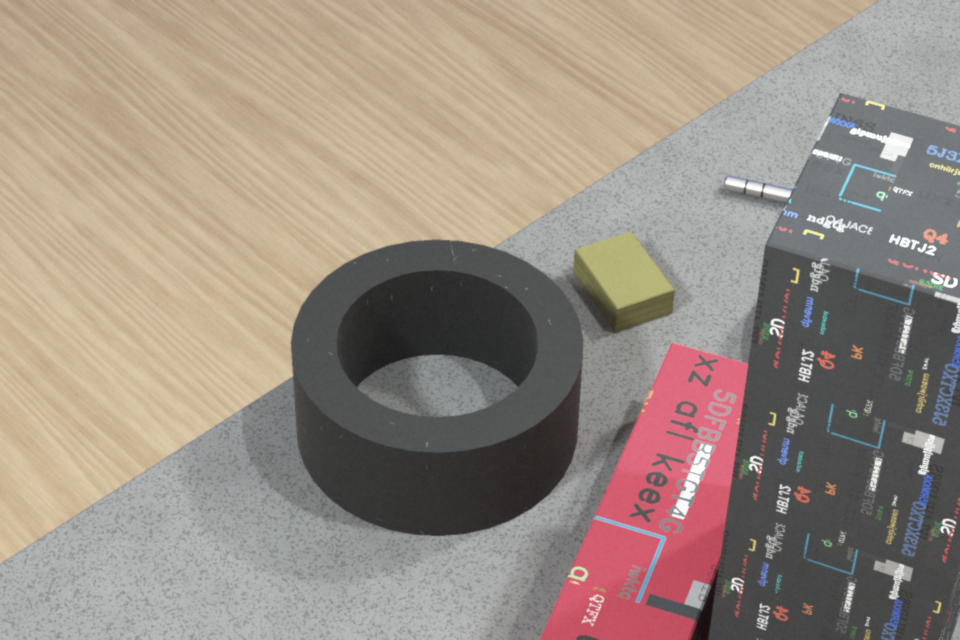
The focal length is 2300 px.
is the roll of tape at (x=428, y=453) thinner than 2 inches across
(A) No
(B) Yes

A

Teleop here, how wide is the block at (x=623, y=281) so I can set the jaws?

1 inch

